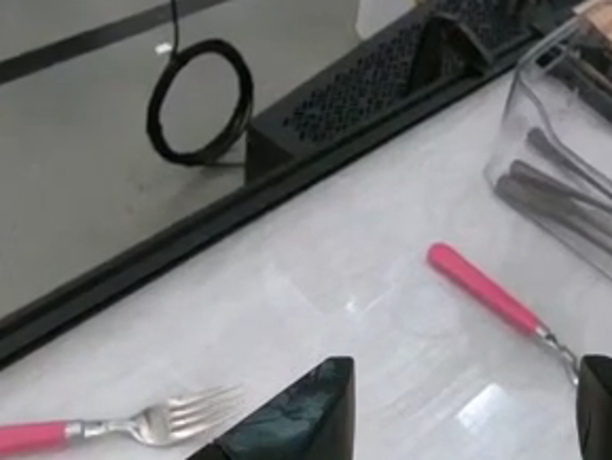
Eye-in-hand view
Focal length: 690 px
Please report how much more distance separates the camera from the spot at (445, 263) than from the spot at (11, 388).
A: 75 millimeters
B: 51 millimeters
A
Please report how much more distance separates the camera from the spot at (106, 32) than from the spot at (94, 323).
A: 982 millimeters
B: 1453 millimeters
B
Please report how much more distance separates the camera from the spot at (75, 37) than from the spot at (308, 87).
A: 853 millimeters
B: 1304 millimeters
A
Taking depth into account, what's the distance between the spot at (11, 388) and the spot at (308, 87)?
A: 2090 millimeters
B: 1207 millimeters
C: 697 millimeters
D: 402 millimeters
C
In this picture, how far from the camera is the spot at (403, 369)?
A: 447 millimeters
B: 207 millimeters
A
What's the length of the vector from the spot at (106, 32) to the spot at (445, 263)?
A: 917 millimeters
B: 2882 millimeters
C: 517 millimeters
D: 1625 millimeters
D
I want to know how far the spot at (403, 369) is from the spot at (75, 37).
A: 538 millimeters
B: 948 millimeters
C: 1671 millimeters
C
